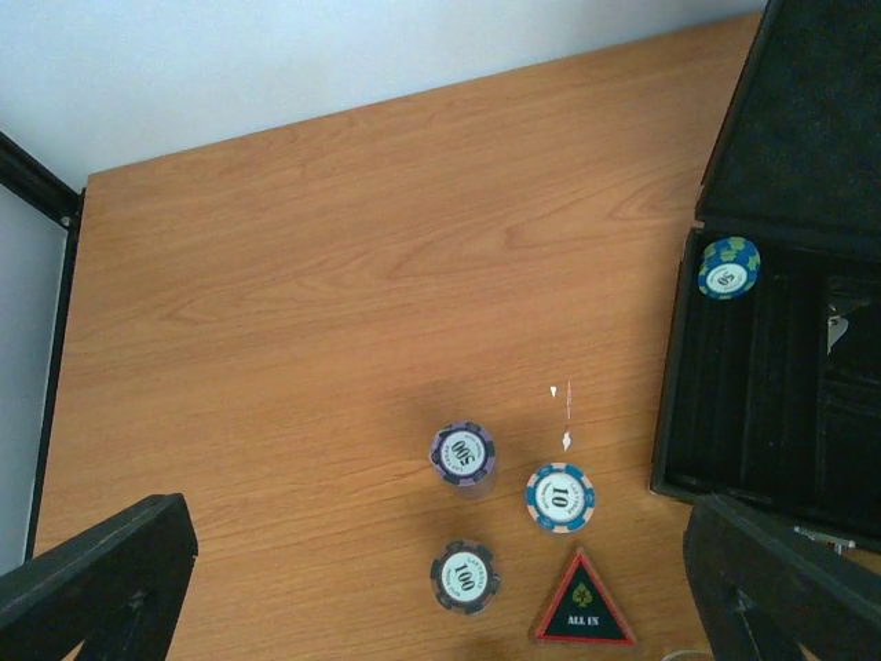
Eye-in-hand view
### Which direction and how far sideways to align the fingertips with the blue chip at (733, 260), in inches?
Best guess: 8.4 inches right.

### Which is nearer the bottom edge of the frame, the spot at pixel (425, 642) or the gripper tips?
The spot at pixel (425, 642) is closer to the bottom edge than the gripper tips.

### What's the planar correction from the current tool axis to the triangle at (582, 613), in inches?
Move the gripper 3.7 inches right and 9.3 inches down.

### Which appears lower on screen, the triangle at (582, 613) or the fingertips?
The triangle at (582, 613) is lower in the frame.

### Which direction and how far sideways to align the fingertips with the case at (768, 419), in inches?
Best guess: 8.9 inches right.

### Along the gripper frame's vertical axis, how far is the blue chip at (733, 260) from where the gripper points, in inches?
It's 1.7 inches down.

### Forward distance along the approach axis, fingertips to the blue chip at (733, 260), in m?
0.304 meters or so.

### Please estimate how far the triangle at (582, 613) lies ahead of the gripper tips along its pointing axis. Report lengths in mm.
About 166 millimeters.

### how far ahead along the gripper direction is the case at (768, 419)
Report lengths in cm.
Roughly 23.5 centimeters ahead of the tips.

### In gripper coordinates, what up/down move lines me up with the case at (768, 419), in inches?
In the gripper frame, the vertical correction needed to align with the case at (768, 419) is 5.3 inches down.

